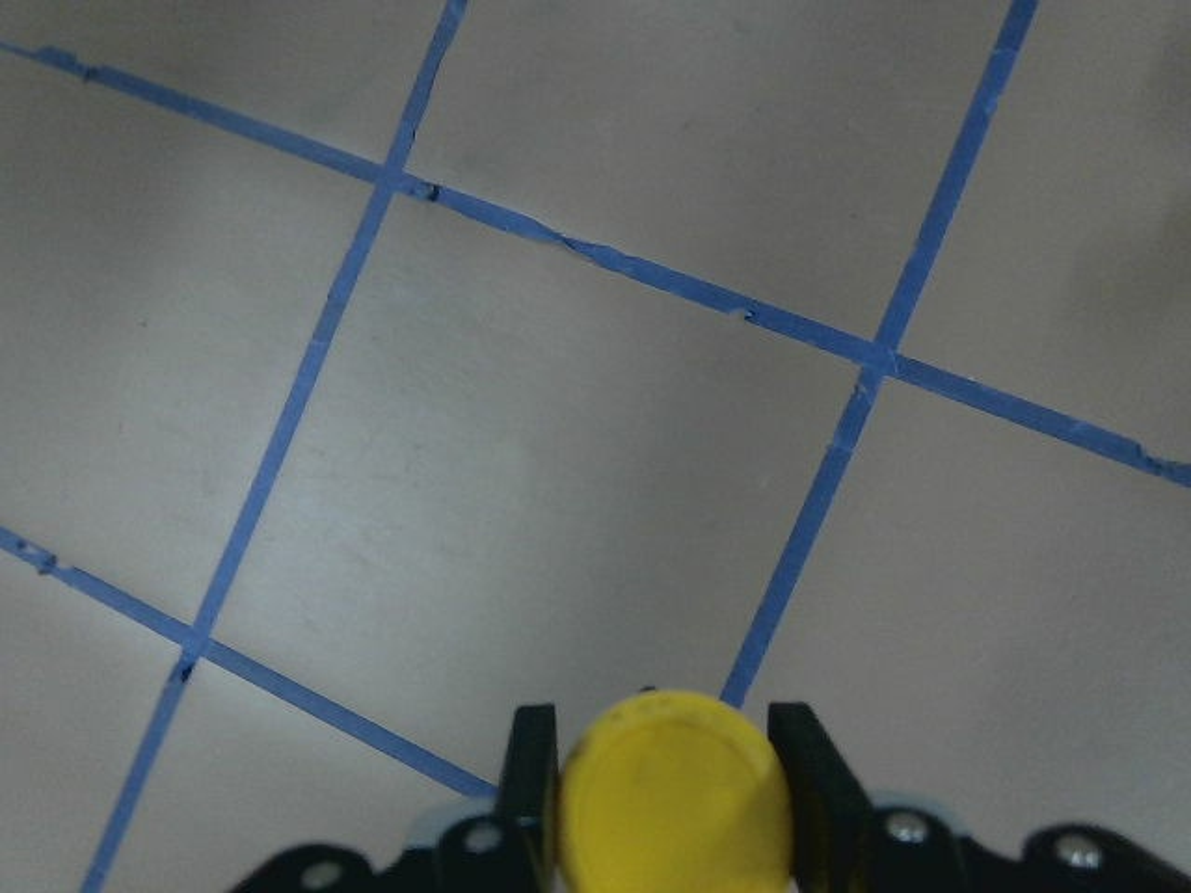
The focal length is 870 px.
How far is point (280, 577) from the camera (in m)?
0.410
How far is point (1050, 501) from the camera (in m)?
0.346
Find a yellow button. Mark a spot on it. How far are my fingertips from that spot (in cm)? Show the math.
Where the fingertips would meet: pixel (662, 758), depth ≈ 16.0 cm
Yellow button: pixel (676, 795), depth ≈ 13.9 cm
Ahead = object depth - fingertip depth = 13.9 - 16.0 = -2.1 cm
Right of the fingertips ≈ 0.1 cm
Down from the fingertips ≈ -0.1 cm
Total distance = √(ahead² + right² + down²) = √((-2.1)² + 0.1² + (-0.1)²) = 2.1 cm
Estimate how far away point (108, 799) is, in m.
0.422
